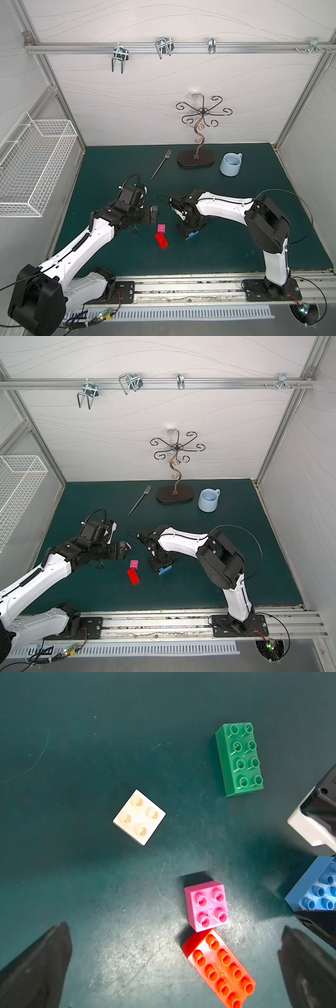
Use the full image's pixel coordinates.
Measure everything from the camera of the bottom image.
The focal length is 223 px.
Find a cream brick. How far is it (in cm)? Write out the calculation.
Pixel: (140, 817)
Endpoints: (124, 805), (155, 829)
Apparent size = sqrt((155 - 124)^2 + (829 - 805)^2) = 39 px
Physical size: about 3.1 cm
Depth = focal length * physical size / apparent size = 223 * 3.1 / 39 = 17.7 cm
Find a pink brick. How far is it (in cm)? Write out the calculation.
Pixel: (206, 905)
Endpoints: (187, 909), (227, 902)
Apparent size = sqrt((227 - 187)^2 + (909 - 902)^2) = 41 px
Physical size: about 3.5 cm
Depth = focal length * physical size / apparent size = 223 * 3.5 / 41 = 19.0 cm
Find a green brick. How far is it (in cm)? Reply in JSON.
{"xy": [239, 760], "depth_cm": 20.7}
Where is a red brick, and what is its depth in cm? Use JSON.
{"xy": [218, 970], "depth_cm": 18.8}
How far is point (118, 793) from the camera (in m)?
0.197
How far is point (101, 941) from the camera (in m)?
0.183
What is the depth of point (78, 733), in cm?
19.2
